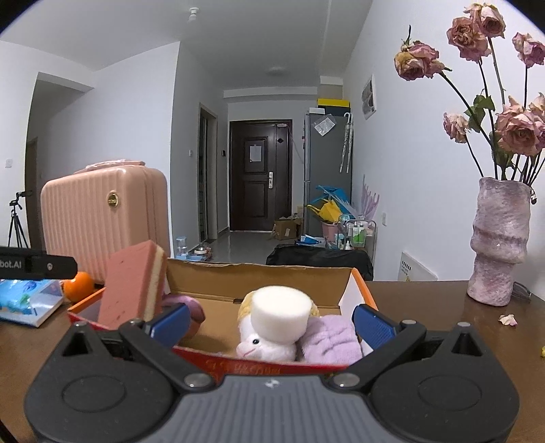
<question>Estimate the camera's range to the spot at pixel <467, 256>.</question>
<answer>28.4 in</answer>
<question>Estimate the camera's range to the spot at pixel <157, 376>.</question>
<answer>2.1 in</answer>
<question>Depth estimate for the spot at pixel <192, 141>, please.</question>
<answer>118.6 in</answer>
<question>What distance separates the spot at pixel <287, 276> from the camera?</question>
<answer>15.5 in</answer>
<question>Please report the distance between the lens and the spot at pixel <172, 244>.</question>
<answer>107.7 in</answer>
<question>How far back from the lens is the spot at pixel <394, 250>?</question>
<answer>58.7 in</answer>
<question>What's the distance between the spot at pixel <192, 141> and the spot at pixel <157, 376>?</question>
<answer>135.2 in</answer>
